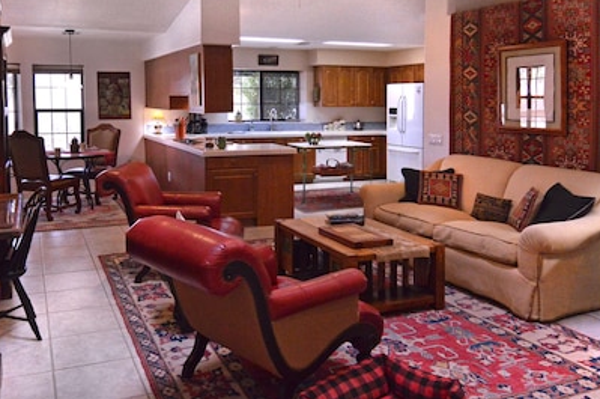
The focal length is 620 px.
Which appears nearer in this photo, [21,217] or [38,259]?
[21,217]

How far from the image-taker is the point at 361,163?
11337mm

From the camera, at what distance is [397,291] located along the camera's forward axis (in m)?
4.30

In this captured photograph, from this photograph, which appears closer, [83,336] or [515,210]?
[83,336]

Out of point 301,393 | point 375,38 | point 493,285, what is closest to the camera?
point 301,393

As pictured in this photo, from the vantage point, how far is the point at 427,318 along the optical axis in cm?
402

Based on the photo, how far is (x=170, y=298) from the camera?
432 cm

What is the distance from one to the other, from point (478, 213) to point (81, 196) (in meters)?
6.28

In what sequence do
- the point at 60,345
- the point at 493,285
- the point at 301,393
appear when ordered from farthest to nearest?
the point at 493,285, the point at 60,345, the point at 301,393

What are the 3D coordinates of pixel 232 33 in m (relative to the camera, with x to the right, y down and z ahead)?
(-0.77, -1.88, 6.98)

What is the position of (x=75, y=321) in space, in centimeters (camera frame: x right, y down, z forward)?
(-146, 79, 389)

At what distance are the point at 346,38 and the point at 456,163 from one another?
14.8 ft

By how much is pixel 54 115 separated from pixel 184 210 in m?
6.06

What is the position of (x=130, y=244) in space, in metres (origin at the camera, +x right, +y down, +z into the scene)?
(-0.73, 0.19, 2.60)

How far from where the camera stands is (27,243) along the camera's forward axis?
11.2 feet

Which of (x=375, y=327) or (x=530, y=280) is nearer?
(x=375, y=327)

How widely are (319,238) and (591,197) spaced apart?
187 cm

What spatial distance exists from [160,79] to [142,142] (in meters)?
1.59

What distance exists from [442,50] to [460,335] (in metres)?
3.45

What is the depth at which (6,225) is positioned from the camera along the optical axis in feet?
10.7

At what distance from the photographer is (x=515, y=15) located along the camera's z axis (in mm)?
5416

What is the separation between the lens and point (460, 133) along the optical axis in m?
6.11

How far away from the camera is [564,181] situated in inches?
186
